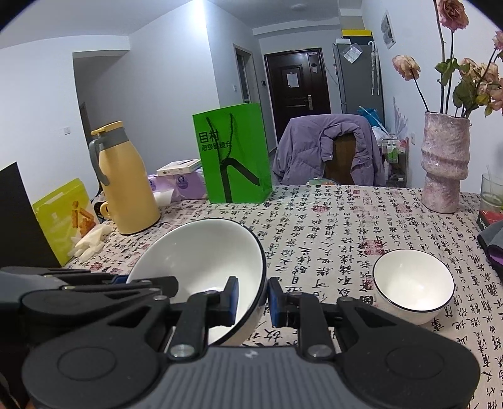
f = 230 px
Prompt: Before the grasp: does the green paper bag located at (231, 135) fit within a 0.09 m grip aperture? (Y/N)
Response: N

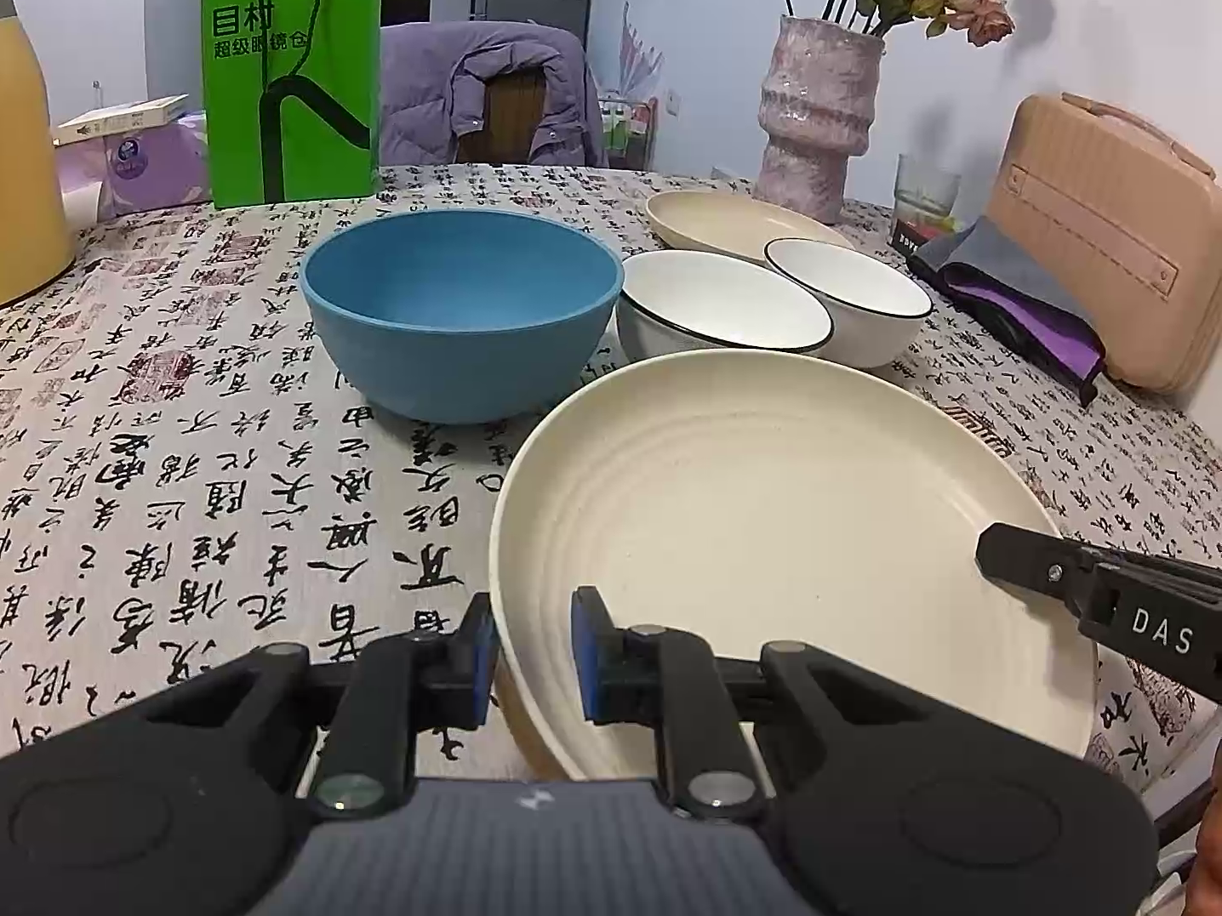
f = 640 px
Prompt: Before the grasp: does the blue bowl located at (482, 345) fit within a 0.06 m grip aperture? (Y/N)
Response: N

